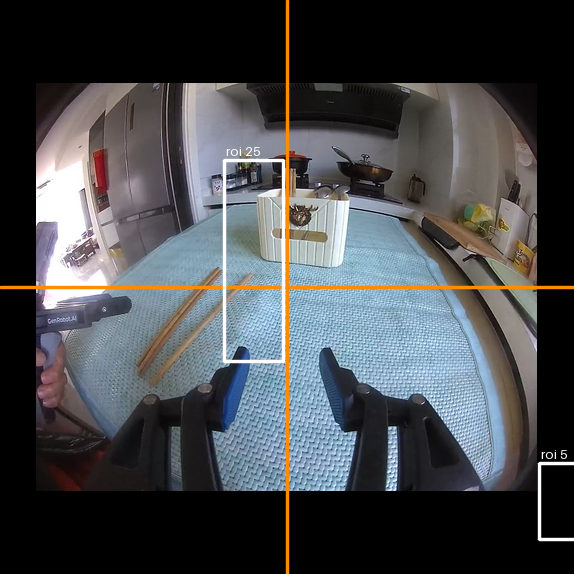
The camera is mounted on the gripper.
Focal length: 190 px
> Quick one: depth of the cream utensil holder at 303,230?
0.308 m
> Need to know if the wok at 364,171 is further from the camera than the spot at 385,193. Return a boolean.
False
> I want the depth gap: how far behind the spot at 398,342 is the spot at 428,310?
0.043 m
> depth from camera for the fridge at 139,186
0.799 m
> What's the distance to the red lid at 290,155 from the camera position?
0.846 m
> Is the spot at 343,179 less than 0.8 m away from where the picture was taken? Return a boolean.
False
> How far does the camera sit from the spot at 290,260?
0.351 m
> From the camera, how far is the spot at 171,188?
0.771 m
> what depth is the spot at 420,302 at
0.262 m
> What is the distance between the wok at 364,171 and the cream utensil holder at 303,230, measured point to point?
0.760 m
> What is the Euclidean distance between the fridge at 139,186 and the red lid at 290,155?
0.953 m
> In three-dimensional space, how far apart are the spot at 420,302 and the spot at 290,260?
0.244 m
